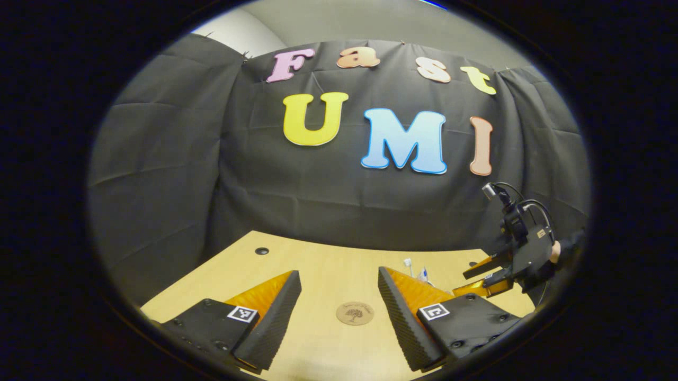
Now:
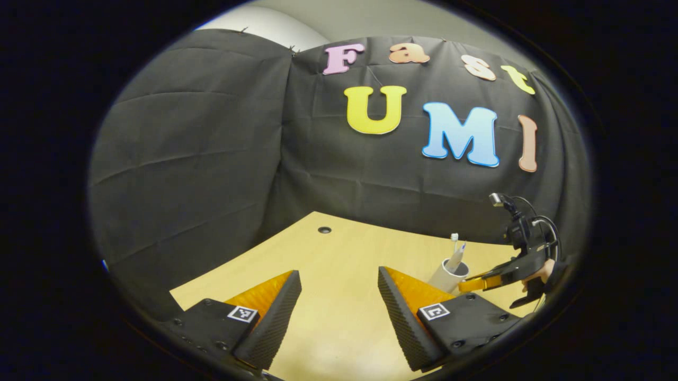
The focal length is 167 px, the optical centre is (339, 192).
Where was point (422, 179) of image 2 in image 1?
[362, 192]
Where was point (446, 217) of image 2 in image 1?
[389, 230]
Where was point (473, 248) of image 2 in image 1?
[426, 259]
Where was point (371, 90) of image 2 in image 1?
[311, 97]
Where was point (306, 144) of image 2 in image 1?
[242, 158]
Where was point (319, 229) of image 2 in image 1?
[256, 250]
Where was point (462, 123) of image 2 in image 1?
[405, 129]
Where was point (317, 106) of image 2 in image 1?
[255, 116]
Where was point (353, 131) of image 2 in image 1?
[289, 143]
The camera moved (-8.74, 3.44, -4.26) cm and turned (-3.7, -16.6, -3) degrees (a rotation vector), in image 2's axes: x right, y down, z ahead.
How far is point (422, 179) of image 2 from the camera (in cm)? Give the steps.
Match in image 1: (362, 192)
Lens distortion: too large to triangulate
Depth ≈ 78.8 cm
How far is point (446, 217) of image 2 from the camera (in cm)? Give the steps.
Match in image 1: (389, 230)
Lens distortion: too large to triangulate
Depth ≈ 74.1 cm
